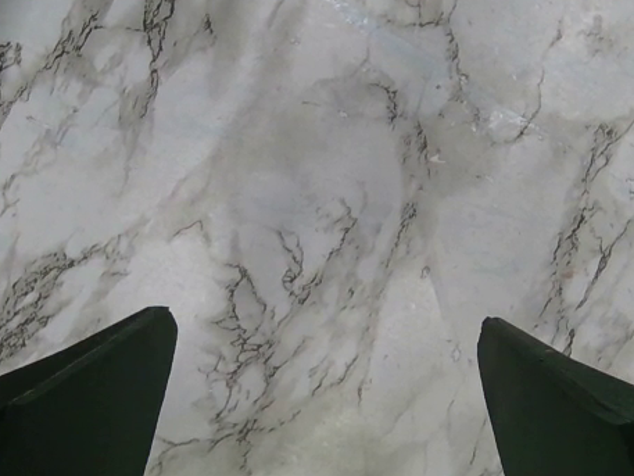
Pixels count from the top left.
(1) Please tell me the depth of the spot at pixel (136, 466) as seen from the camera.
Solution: 123 mm
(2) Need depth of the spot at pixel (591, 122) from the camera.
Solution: 241 mm
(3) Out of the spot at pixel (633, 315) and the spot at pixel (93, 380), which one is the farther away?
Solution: the spot at pixel (633, 315)
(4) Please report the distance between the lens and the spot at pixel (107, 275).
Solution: 250 mm
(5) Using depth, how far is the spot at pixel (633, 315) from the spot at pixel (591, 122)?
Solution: 96 mm
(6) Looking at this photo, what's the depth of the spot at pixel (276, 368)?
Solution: 258 mm
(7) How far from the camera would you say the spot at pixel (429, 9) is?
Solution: 233 mm
